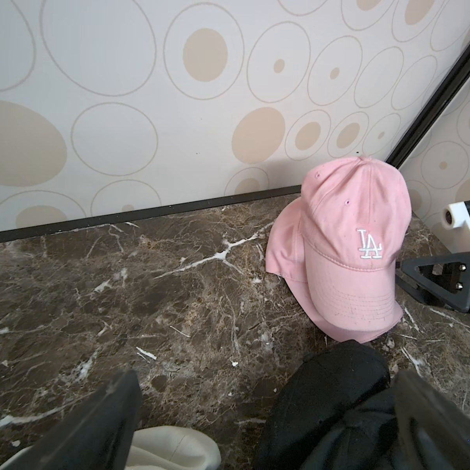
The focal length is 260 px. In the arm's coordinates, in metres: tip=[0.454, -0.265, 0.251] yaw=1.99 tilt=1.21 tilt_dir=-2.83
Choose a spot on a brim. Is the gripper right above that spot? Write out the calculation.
Brim: pixel (352, 297)
Going straight down, the gripper lands at: (201, 443)
Gap right in the image ~ 0.166 m
Gap up in the image ~ 0.143 m
Image right, in the arm's axes = (cos(yaw), sin(yaw)) = (cos(1.99), sin(1.99)) = (-0.407, 0.913)
Image up, in the arm's axes = (-sin(yaw), cos(yaw)) = (-0.913, -0.407)
Move = gap right * image right + gap up * image up = 0.166 * (-0.407, 0.913) + 0.143 * (-0.913, -0.407) = (-0.198, 0.093) m
Target = tip + move = (0.454, -0.265) + (-0.198, 0.093) = (0.256, -0.172) m
Distance to move = sqrt((-0.198)**2 + 0.093**2) = 0.219 m
Lined up (within 0.02 m)? 0.219 >= 0.02, so no
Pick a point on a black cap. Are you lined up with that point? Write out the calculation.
Black cap: pixel (337, 379)
Going straight down, the gripper lands at: (201, 443)
Gap right in the image ~ 0.127 m
Gap up in the image ~ 0.051 m
Image right, in the arm's axes = (cos(yaw), sin(yaw)) = (cos(1.99), sin(1.99)) = (-0.407, 0.913)
Image up, in the arm's axes = (-sin(yaw), cos(yaw)) = (-0.913, -0.407)
Move = gap right * image right + gap up * image up = 0.127 * (-0.407, 0.913) + 0.051 * (-0.913, -0.407) = (-0.098, 0.095) m
Target = tip + move = (0.454, -0.265) + (-0.098, 0.095) = (0.356, -0.170) m
Distance to move = sqrt((-0.098)**2 + 0.095**2) = 0.136 m
Lined up (within 0.02 m)? 0.136 >= 0.02, so no
